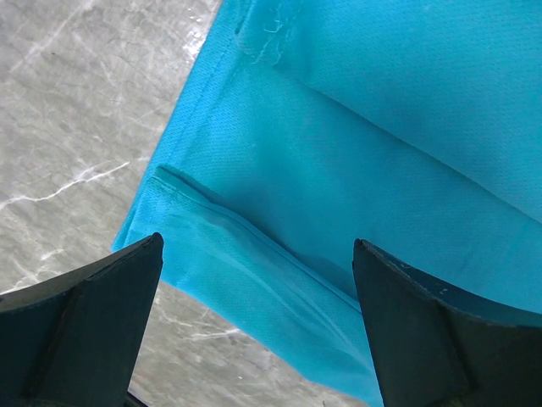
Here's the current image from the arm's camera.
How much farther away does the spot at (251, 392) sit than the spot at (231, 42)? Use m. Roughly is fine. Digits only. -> 0.11
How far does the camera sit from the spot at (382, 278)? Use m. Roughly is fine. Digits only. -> 0.11
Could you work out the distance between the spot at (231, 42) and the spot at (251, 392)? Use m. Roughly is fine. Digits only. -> 0.24
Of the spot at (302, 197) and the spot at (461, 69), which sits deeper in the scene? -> spot at (302, 197)
